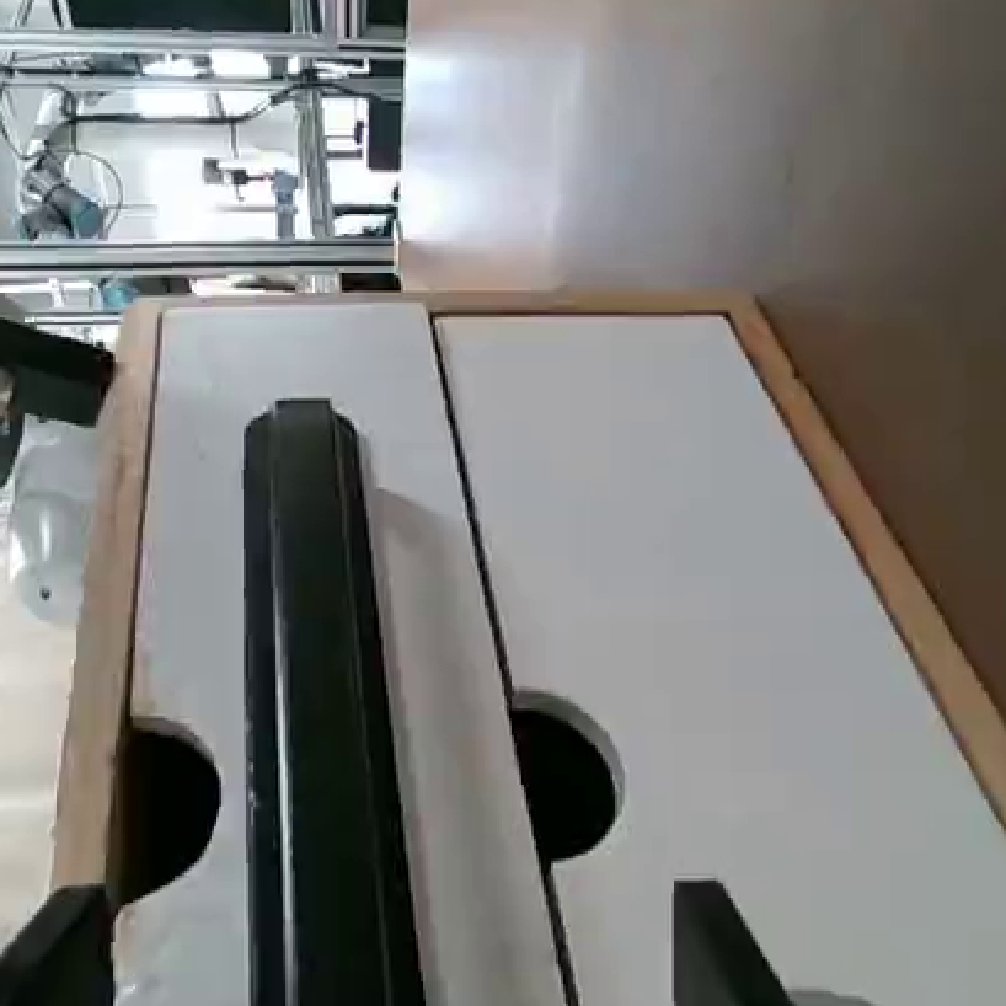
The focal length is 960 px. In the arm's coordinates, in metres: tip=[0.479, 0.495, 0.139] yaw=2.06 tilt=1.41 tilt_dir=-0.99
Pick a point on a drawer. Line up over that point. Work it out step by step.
Drawer: pixel (202, 625)
Spot straight below the gripper: (398, 886)
Offset right in the image: about -0.074 m
Offset up in the image: about 0.025 m
Image right, in the arm's axes = (cos(yaw), sin(yaw)) = (cos(2.06), sin(2.06)) = (-0.470, 0.883)
Image up, in the arm's axes = (-sin(yaw), cos(yaw)) = (-0.883, -0.470)
Move = offset right * image right + offset up * image up = -0.074 * (-0.470, 0.883) + 0.025 * (-0.883, -0.470) = (0.013, -0.077) m
New position = tip + move = (0.479, 0.495) + (0.013, -0.077) = (0.492, 0.418) m
Length of the move = sqrt(0.013^2 + (-0.077)^2) = 0.078 m
Lined up to begin with (within 0.02 m)? 0.078 >= 0.02, so no
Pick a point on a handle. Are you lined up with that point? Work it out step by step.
Handle: pixel (328, 771)
Spot straight below the gripper: (398, 886)
Offset right in the image: about -0.012 m
Offset up in the image: about 0.016 m
Image right, in the arm's axes = (cos(yaw), sin(yaw)) = (cos(2.06), sin(2.06)) = (-0.470, 0.883)
Image up, in the arm's axes = (-sin(yaw), cos(yaw)) = (-0.883, -0.470)
Move = offset right * image right + offset up * image up = -0.012 * (-0.470, 0.883) + 0.016 * (-0.883, -0.470) = (-0.008, -0.018) m
New position = tip + move = (0.479, 0.495) + (-0.008, -0.018) = (0.471, 0.477) m
Length of the move = sqrt((-0.008)^2 + (-0.018)^2) = 0.01970 m
Lined up (within 0.02 m)? 0.01970 < 0.02, so yes
